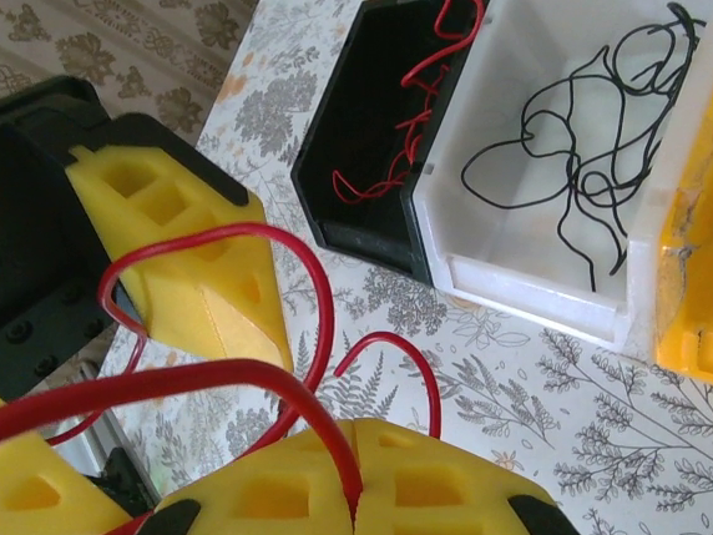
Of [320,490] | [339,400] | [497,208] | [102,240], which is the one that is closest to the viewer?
[320,490]

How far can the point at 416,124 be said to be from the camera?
0.385 meters

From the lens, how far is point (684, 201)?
17.2cm

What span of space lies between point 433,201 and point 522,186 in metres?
0.081

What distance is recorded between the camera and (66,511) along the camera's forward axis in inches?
2.76

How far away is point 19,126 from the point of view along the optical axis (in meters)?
0.111

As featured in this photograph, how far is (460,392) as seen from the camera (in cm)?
29.8

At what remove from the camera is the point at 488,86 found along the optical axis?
26.5 cm

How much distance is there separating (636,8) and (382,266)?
20.0 centimetres

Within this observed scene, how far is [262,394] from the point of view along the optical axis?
1.380ft

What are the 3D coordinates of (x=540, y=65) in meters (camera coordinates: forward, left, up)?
(0.291, -0.111, 0.122)

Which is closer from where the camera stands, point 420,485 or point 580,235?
point 420,485

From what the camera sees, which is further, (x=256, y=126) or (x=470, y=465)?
(x=256, y=126)

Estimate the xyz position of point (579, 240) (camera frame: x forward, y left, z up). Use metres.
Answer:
(0.272, -0.124, 0.015)

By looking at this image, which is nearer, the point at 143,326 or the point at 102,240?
the point at 102,240

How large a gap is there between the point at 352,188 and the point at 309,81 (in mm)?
220

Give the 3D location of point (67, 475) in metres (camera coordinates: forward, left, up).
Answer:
(0.073, 0.044, -0.032)

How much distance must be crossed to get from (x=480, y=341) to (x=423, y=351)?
0.042m

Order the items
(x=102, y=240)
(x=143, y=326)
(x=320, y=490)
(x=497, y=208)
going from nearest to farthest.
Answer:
(x=320, y=490)
(x=102, y=240)
(x=143, y=326)
(x=497, y=208)

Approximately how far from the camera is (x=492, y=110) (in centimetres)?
27.3

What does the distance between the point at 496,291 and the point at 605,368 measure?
65 mm

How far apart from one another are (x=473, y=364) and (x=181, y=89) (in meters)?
0.625

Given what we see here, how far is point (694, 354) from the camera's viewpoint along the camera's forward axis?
0.623ft
